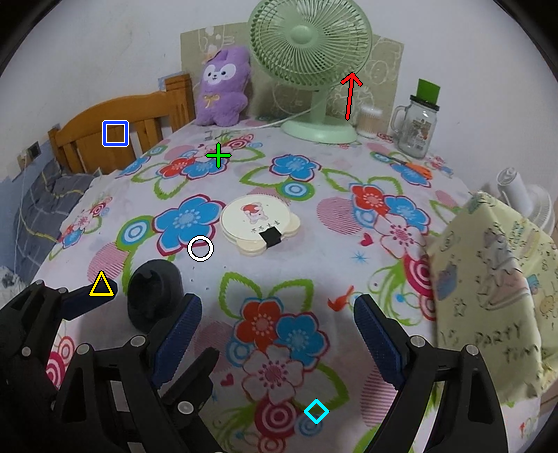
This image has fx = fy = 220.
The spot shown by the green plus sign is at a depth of 33.5 centimeters.
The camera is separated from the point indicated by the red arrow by 26.7 centimeters.
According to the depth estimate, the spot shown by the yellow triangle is 11.7 centimeters from the camera.
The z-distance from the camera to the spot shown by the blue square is 55.3 centimeters.
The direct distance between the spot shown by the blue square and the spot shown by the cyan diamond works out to 91.9 centimeters.
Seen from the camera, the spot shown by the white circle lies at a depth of 19.7 centimeters.
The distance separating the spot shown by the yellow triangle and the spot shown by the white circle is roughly 10.1 centimeters.
